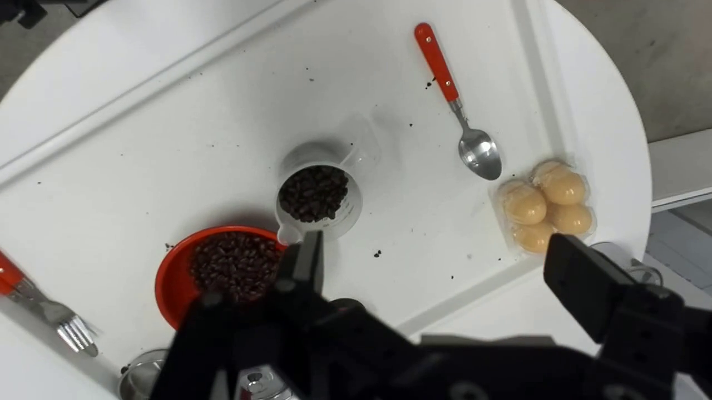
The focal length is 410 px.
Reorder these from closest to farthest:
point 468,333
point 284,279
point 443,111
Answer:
point 284,279
point 443,111
point 468,333

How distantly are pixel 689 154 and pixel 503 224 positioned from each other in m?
1.309

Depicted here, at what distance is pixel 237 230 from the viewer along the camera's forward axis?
41.9 cm

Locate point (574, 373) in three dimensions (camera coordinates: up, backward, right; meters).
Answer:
(-0.037, -0.088, 0.047)

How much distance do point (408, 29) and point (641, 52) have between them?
4.423 feet

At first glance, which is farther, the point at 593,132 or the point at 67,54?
the point at 593,132

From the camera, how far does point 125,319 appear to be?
1.624 ft

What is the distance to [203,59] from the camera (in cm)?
37.2

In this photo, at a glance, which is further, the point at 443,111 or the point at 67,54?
the point at 443,111

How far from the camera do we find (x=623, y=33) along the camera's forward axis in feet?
4.341

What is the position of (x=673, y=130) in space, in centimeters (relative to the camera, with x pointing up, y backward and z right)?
(26.1, -152.6, 118.7)

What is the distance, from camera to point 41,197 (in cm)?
41.7

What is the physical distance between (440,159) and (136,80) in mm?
329

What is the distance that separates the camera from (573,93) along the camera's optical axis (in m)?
0.480

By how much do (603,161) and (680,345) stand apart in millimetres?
518

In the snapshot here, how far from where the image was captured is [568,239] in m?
0.148

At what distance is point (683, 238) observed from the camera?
124.4 cm
